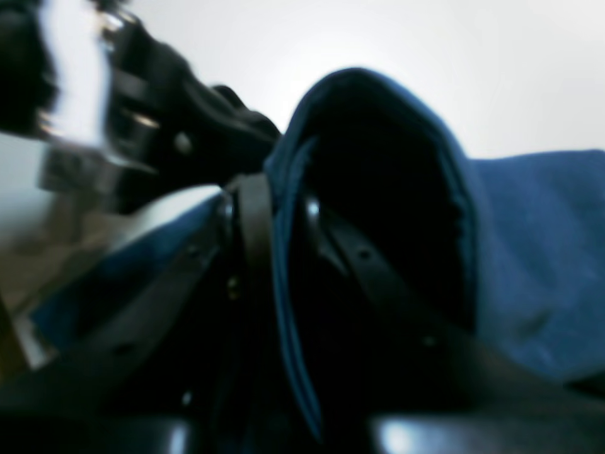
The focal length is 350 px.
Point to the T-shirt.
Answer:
[538,265]

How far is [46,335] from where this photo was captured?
0.532 feet

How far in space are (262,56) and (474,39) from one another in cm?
15.1

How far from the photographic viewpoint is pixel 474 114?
0.760 ft

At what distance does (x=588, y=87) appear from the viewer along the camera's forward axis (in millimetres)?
245

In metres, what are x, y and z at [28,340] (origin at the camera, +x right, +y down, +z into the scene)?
(-0.142, 0.058, 0.168)

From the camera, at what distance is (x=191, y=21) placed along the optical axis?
239 millimetres

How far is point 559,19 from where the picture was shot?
0.866 ft

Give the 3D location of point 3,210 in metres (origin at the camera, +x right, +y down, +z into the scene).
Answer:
(-0.173, -0.009, 0.188)

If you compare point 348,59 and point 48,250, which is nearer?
point 48,250

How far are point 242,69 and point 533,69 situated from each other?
200 millimetres

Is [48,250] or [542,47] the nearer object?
[48,250]

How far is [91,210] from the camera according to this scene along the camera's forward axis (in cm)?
19.2

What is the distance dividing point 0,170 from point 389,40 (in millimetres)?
265

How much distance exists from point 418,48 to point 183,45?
163mm

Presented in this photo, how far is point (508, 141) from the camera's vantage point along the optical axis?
8.92 inches

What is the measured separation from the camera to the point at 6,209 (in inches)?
7.42
